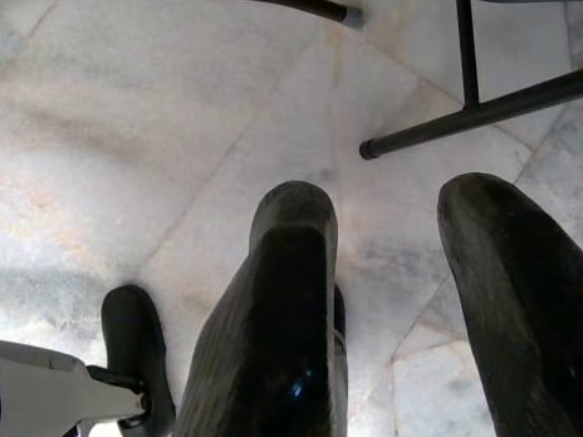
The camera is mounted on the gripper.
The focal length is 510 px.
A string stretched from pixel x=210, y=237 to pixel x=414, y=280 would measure 25.8 cm.
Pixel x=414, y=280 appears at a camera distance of 61.8 cm.
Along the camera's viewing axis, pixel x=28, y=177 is 68.5 cm out.
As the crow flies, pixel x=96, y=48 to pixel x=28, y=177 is 19.2 cm.
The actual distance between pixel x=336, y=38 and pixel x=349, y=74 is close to 5.3 cm.
